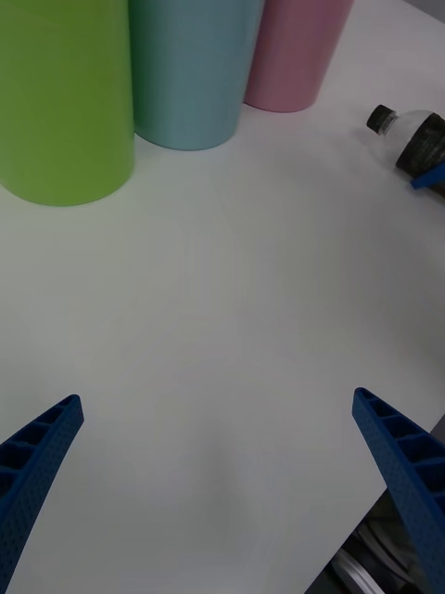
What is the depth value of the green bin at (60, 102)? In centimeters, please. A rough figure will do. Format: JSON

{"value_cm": 27}

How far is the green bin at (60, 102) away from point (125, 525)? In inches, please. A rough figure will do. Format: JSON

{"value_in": 12}

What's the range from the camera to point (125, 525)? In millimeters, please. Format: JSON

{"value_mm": 248}

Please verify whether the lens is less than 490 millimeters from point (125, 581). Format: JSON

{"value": true}

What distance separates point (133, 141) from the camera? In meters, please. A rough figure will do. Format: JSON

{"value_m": 0.37}

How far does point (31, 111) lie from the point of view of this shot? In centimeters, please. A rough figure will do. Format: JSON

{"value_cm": 27}

